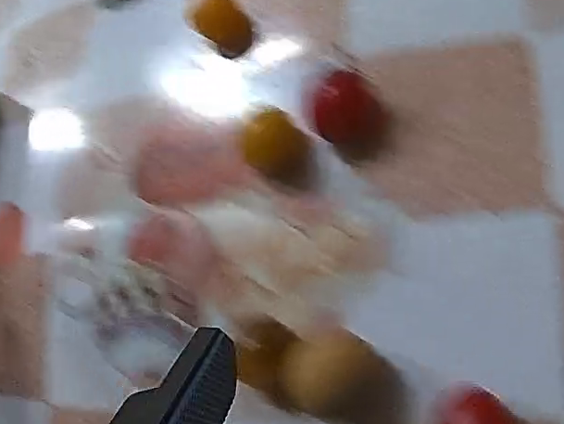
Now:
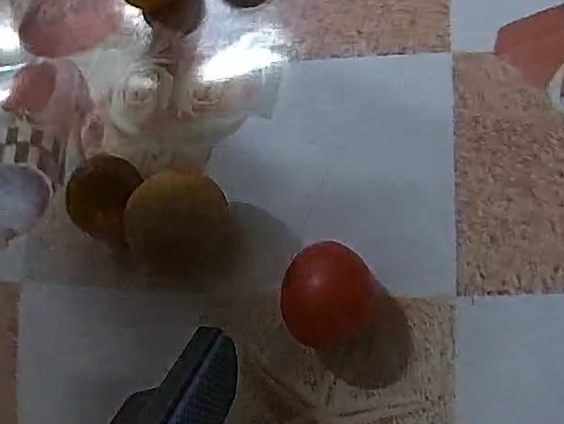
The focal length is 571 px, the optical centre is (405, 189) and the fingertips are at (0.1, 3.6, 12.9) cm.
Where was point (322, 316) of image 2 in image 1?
out of view
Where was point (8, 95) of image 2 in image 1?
[130, 244]
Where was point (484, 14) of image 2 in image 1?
out of view
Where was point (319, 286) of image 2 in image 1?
[460, 419]
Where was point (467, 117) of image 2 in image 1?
out of view
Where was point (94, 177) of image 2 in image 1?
[247, 336]
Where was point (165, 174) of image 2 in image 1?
[315, 333]
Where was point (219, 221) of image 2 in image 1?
[373, 376]
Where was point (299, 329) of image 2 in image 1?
out of view
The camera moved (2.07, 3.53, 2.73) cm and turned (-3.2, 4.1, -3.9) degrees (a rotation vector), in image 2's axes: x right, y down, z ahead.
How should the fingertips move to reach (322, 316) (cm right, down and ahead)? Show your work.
Match in image 1: out of view, so can't triangulate
Depth ≈ 12.0 cm
Right of the camera = (x - centre x) × depth / focal length = (322 - 405) × 12.0 / 571 = -1.7 cm
Down from the camera = (y - centre y) × depth / focal length = (316 - 189) × 12.0 / 571 = 2.7 cm
From the fingertips = (right, down, depth) - fingertips = (-1.7, 2.7, 12.0) - (0.1, 3.6, 12.9) = (-1.8, -0.9, -0.9) cm
Is that point where the fingertips would close? maybe
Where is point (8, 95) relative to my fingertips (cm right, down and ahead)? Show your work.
Match in image 1: (130, 244)
Lens distortion: too large to triangulate
Depth ≈ 16.5 cm
Right of the camera ≈ -14.1 cm
Down from the camera ≈ -3.3 cm
From the fingertips = (right, down, depth) - fingertips = (-14.1, -3.3, 16.5) - (0.1, 3.6, 12.9) = (-14.2, -6.9, 3.6) cm
Is that point where the fingertips would close? no
